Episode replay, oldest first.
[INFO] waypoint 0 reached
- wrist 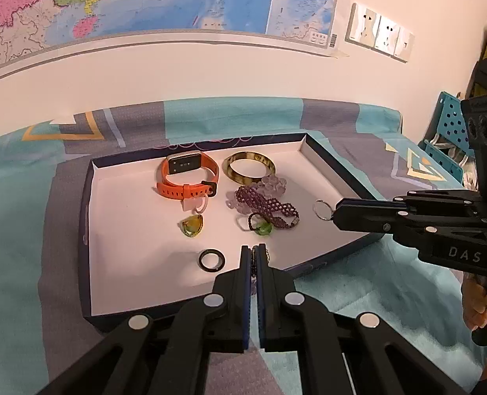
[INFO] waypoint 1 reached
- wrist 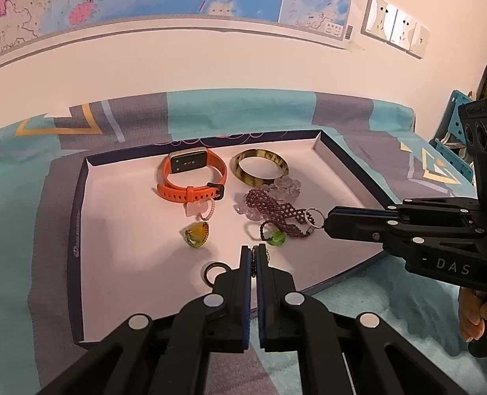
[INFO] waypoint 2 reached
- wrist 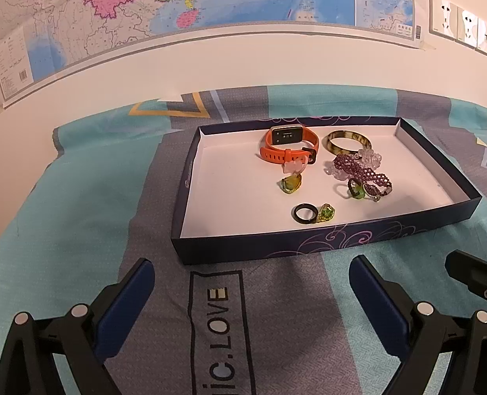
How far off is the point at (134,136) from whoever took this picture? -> 15.4 in
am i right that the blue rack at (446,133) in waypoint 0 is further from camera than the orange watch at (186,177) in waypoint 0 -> Yes
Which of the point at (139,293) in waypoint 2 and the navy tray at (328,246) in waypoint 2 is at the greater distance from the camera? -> The navy tray at (328,246) in waypoint 2
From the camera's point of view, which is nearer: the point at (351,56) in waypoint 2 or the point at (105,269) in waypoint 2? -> The point at (105,269) in waypoint 2
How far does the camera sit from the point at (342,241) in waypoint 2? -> 6.7 in
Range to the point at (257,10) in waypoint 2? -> 11.5 in
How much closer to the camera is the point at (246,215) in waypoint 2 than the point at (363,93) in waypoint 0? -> 10.5 in
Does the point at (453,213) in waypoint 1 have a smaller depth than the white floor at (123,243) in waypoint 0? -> Yes
